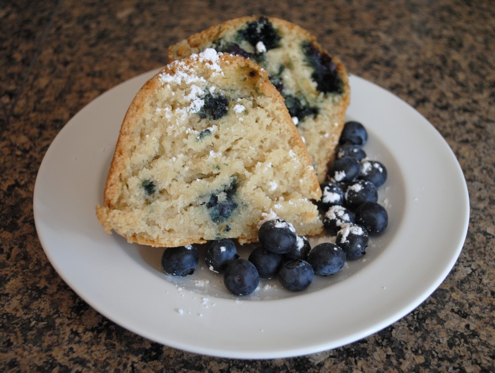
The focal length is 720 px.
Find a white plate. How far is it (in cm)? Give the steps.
Position in the image: (271, 305)
Edge pixels: (42, 246), (464, 236)
Size in the image = sqrt((464 - 42)**2 + (246 - 236)**2) = 422 px
Physical size ~ 18.0 cm
Distance from the camera = focal length * physical size / size in the image = 720 * 18.0 / 422 = 30.7 cm
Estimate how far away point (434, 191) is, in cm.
33.6
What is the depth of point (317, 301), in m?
0.291
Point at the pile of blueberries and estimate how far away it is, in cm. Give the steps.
Position in the image: (294, 248)
Edge pixels: (169, 274), (385, 179)
Size in the image = sqrt((385 - 169)**2 + (274 - 179)**2) = 236 px
Physical size ~ 10.4 cm
Distance from the camera = focal length * physical size / size in the image = 720 * 10.4 / 236 = 31.7 cm
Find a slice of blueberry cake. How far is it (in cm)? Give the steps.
Position in the image: (207, 158)
Edge pixels: (106, 184), (298, 134)
Size in the image = sqrt((298 - 106)**2 + (184 - 134)**2) = 198 px
Physical size ~ 8.8 cm
Distance from the camera = focal length * physical size / size in the image = 720 * 8.8 / 198 = 32.0 cm
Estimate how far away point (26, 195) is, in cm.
36.5
